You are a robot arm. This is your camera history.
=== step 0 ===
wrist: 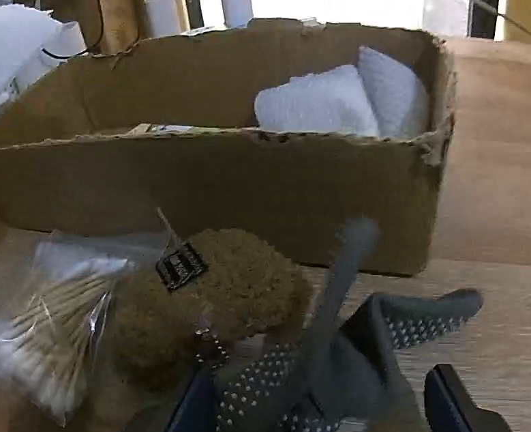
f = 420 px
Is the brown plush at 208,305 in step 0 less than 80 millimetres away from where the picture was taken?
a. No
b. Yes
a
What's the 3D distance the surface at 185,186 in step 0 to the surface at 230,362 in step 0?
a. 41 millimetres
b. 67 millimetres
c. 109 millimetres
b
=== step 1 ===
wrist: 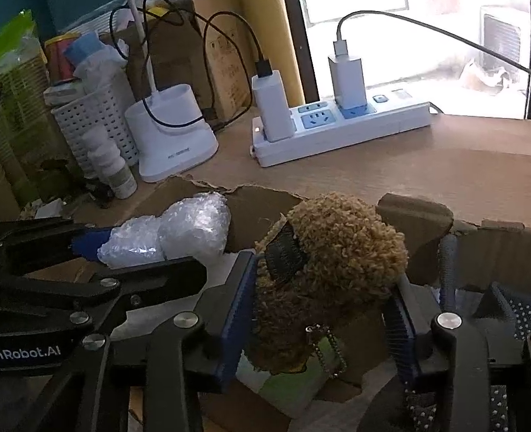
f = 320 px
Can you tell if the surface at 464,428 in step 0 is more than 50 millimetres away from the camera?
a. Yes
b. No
a
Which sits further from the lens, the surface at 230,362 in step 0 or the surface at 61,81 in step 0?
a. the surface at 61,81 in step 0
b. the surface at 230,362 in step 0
a
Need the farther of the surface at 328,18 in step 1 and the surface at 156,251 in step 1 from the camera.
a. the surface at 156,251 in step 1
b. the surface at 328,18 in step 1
b
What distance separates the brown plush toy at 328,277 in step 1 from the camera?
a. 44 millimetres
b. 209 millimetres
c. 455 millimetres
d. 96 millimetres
d
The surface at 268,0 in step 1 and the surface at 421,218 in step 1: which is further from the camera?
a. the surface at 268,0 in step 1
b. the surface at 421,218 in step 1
a
